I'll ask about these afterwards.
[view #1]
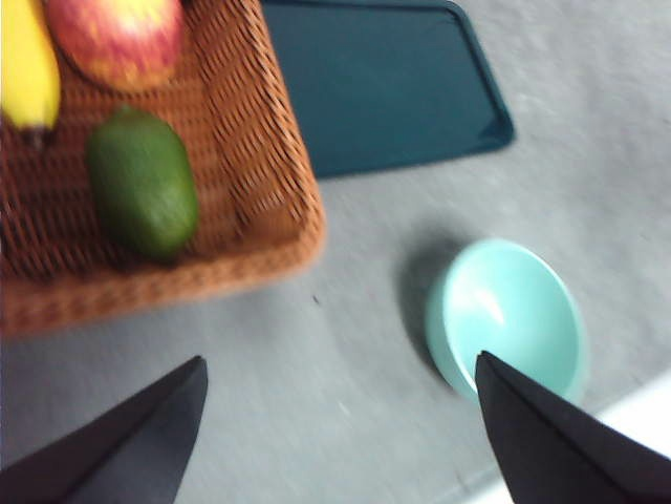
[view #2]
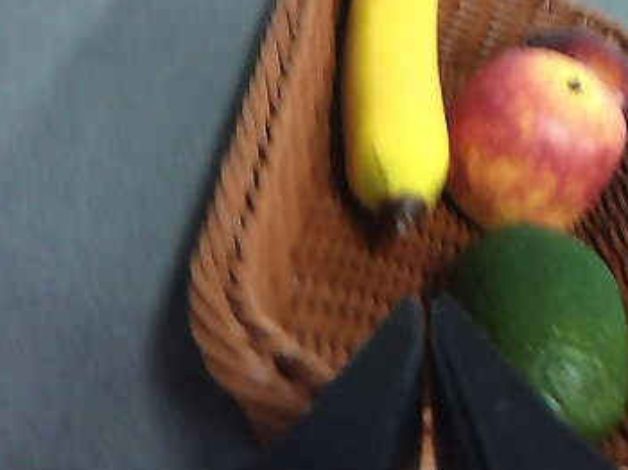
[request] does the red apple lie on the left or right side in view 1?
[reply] Left
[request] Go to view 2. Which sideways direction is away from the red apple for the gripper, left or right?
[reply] Left
